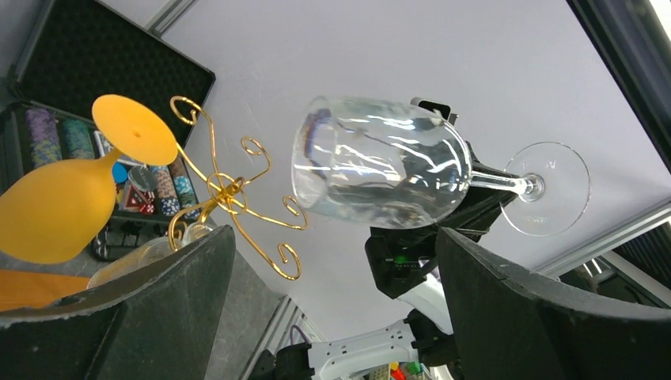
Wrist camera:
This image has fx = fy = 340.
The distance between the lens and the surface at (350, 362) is 0.603 m.
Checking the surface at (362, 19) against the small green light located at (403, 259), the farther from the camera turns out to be the surface at (362, 19).
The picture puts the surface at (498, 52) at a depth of 0.721 m.
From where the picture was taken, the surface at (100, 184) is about 0.312 m away.
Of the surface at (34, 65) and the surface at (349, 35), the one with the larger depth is the surface at (349, 35).
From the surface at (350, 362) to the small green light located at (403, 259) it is 0.282 m.
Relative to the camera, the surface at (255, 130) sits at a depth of 0.846 m.
